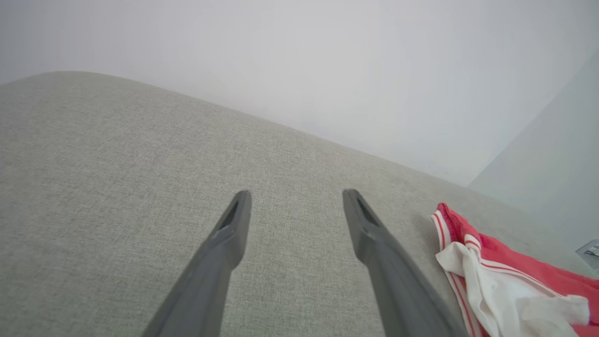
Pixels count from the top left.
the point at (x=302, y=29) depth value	45.6 cm
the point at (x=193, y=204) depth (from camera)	19.3 cm
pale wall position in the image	(x=327, y=56)
